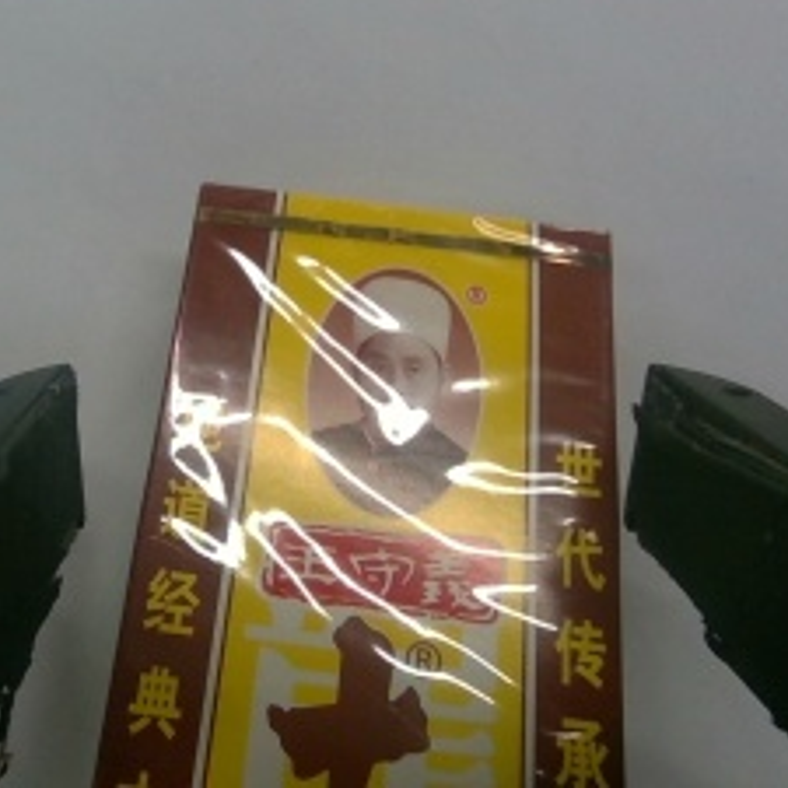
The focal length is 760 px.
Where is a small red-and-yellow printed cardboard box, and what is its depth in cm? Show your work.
Location: (369, 621)
Edge pixels: (148, 486), (614, 486)
Span in pixels = 614 - 148 = 466 px
True span ~ 5.8 cm
Depth = focal length * true span / span in pixels = 760 * 5.8 / 466 = 9.5 cm
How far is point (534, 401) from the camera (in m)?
0.099
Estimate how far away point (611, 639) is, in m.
0.090
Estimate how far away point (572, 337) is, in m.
0.102
